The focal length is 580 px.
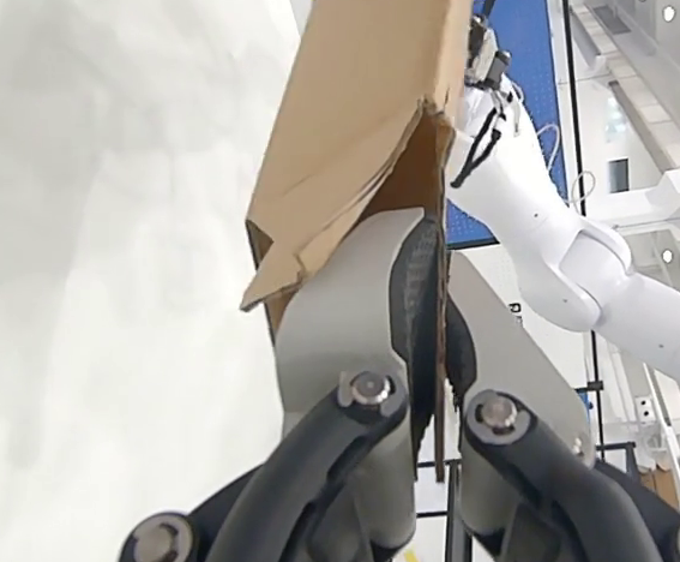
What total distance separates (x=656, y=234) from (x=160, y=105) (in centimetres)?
608.3

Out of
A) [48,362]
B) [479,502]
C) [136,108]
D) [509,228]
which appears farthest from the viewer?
[509,228]

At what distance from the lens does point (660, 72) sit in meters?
5.767

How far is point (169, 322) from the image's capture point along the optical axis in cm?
37.9

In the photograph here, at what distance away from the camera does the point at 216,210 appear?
0.449 m

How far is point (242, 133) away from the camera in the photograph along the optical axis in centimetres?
50.3

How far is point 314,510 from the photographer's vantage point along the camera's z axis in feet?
0.260

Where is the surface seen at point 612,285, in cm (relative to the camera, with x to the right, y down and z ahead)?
(28.0, 0.5, 55.8)

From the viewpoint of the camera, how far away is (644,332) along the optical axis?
1.851 feet

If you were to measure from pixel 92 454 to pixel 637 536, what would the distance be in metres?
0.292

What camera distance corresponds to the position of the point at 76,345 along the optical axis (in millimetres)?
304

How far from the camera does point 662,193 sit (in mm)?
5241

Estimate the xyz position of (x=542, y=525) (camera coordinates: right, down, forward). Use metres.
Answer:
(0.028, 0.034, 0.076)

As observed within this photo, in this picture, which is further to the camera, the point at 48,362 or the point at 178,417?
the point at 178,417

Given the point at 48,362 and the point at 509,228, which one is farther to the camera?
the point at 509,228

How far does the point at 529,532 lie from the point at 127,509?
292 mm
